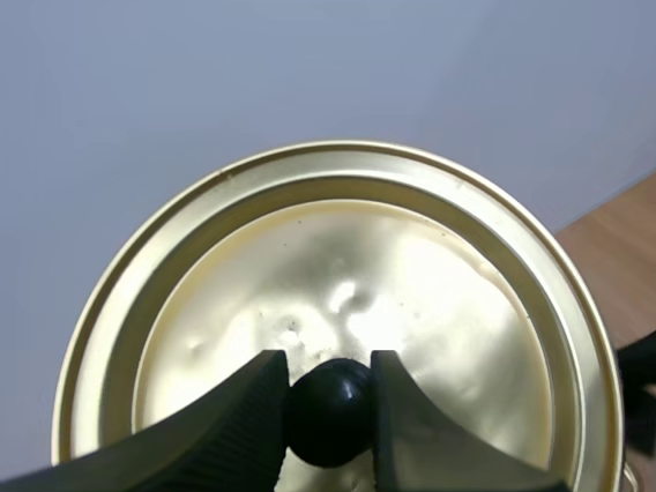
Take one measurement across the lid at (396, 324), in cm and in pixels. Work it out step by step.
Real span ~ 15.7 cm
Edge pixels: (97, 287), (610, 352)
Span in pixels = sqrt((610 - 97)**2 + (352 - 287)**2) = 517 px
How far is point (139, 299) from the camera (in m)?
0.142
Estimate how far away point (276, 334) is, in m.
0.149
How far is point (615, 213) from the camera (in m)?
0.545
